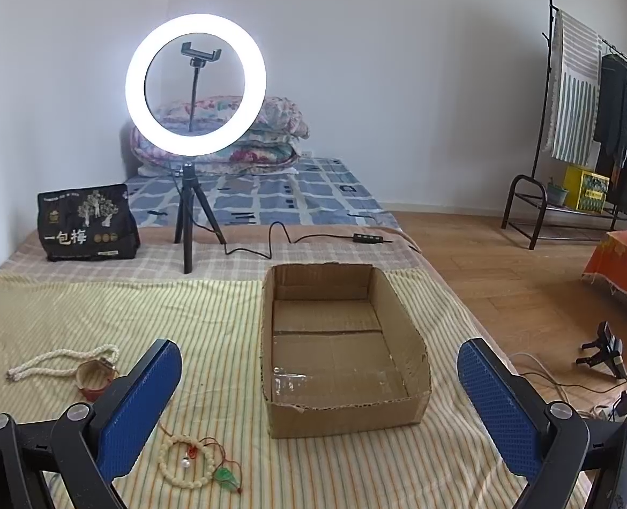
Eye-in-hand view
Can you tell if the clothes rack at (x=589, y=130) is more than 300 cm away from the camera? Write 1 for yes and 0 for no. 0
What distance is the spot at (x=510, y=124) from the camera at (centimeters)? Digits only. 177.3
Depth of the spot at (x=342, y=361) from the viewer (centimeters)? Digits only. 39.8
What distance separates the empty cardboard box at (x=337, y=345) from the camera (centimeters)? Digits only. 42.5
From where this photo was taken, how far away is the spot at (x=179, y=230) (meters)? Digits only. 0.679
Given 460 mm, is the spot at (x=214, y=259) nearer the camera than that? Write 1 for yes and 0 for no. 0
